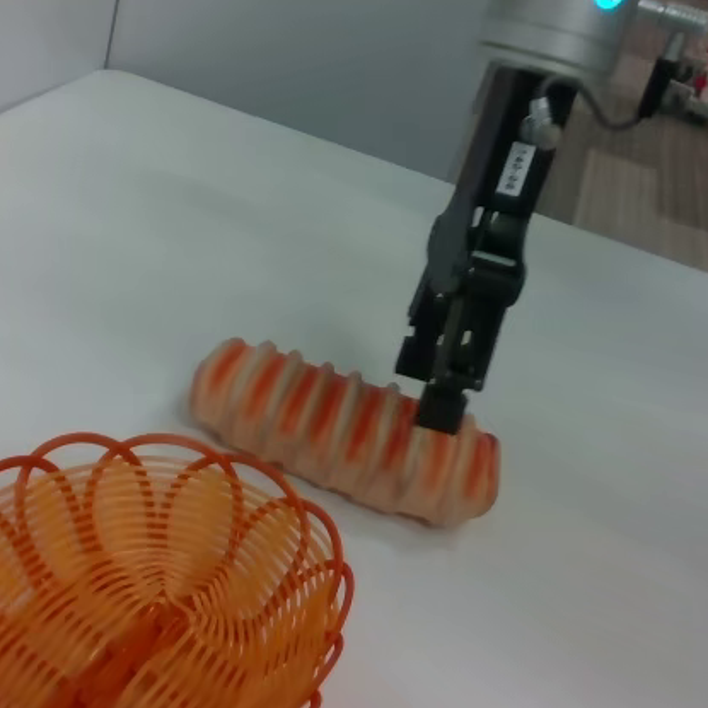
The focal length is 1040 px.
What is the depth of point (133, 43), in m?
0.87
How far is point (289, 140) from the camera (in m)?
0.82
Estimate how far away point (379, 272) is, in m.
0.66
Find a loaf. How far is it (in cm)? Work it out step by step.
Location: (347, 429)
Opposite edges: (192, 379), (497, 489)
Size in pixels = sqrt((497 - 192)**2 + (489 - 379)**2) = 324 px
Real size ~ 14.0 cm
Depth = focal length * real size / size in pixels = 1040 * 14.0 / 324 = 44.9 cm
